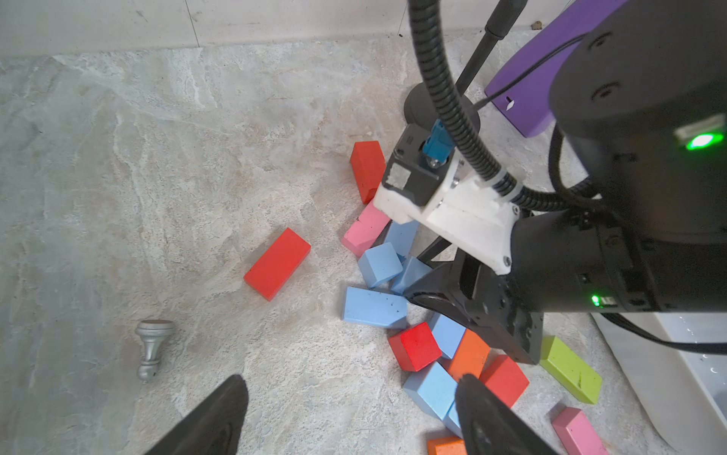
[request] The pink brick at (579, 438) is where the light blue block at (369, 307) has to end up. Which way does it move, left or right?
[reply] right
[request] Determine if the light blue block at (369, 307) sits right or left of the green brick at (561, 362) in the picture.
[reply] left
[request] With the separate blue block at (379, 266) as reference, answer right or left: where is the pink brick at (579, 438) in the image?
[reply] right
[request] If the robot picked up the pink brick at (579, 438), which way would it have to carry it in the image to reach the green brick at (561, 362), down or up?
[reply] up
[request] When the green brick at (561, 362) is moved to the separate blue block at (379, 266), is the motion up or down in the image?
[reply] up
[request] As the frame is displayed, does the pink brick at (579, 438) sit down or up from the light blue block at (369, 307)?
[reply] down
